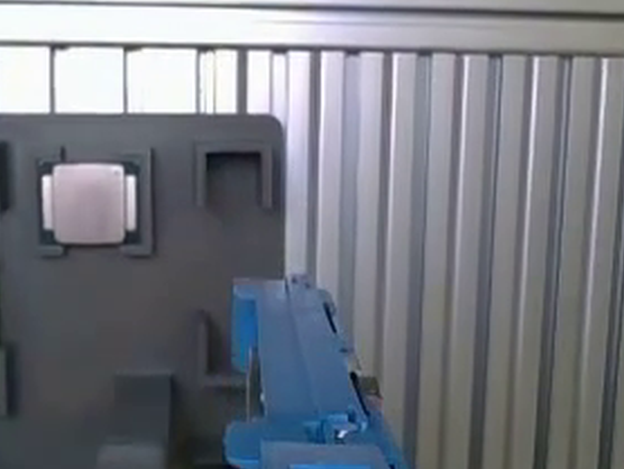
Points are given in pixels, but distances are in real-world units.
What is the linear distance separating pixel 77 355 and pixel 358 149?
193 millimetres

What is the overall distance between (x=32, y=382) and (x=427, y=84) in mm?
275

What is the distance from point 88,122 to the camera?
0.473m

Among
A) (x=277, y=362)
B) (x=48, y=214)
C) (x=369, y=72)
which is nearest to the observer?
(x=277, y=362)

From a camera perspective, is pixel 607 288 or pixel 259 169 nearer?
pixel 259 169

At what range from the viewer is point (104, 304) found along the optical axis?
0.480m

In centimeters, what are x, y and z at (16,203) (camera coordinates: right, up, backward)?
(-15.8, 1.7, -46.6)

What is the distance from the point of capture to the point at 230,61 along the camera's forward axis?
487mm

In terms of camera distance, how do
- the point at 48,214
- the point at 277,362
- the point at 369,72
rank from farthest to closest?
the point at 369,72
the point at 48,214
the point at 277,362

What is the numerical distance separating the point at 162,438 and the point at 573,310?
10.31 inches

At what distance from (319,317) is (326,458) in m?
0.086

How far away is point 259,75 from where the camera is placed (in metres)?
0.490

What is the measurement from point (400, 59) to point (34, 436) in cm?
29.2

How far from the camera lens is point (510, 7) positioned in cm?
50.8

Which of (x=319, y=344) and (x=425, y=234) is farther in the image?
(x=425, y=234)

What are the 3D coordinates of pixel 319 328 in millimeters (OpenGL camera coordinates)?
(2, -21, -202)

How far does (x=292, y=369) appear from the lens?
0.174m

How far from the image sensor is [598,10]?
1.691ft

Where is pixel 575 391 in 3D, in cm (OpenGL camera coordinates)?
(15.4, -9.3, -53.4)

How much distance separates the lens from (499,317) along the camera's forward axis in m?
0.522

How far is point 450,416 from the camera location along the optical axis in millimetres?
523

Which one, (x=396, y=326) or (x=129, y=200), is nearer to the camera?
(x=129, y=200)

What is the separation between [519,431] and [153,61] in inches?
11.78
